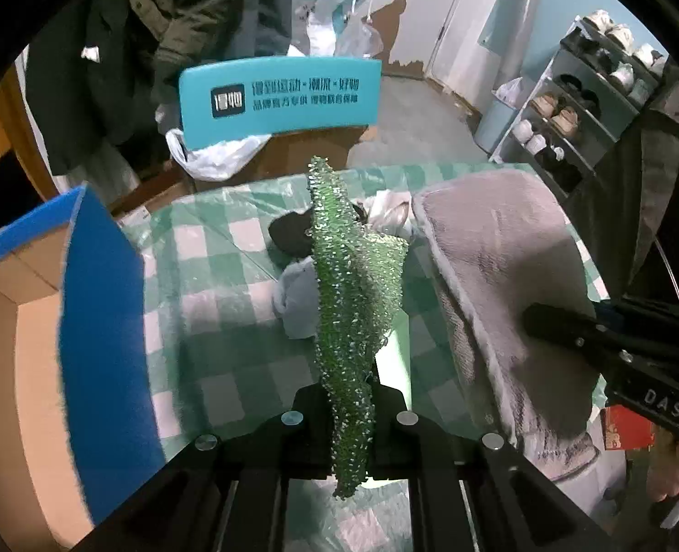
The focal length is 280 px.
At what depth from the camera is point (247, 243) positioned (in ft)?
0.808

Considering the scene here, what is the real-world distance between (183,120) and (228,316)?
32.6cm

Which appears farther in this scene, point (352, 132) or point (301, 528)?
point (352, 132)

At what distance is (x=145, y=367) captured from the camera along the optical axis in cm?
17.7

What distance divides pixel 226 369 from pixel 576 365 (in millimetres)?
230

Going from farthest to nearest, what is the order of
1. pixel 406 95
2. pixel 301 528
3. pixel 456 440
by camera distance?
pixel 406 95
pixel 301 528
pixel 456 440

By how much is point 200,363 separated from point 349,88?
1.532 ft

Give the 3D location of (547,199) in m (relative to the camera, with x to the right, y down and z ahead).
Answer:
(0.130, -0.050, 0.136)

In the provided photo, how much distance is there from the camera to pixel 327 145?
511 mm

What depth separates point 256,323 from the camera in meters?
0.216

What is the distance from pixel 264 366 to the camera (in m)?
0.200

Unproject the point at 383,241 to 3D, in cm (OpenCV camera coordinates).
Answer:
(2.1, -1.6, 13.2)

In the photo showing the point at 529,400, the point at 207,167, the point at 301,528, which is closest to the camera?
the point at 529,400

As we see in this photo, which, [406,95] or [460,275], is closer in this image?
[460,275]

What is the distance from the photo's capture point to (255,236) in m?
0.251

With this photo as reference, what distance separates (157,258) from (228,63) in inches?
11.97

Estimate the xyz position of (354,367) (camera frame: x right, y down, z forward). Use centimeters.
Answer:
(0.4, 2.3, 7.0)

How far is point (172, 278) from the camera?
208 mm

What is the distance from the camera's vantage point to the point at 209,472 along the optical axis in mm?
51

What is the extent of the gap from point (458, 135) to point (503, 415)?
137.0cm

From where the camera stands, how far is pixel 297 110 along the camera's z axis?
0.401m

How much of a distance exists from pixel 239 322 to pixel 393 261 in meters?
0.139

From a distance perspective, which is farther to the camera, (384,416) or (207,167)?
(207,167)
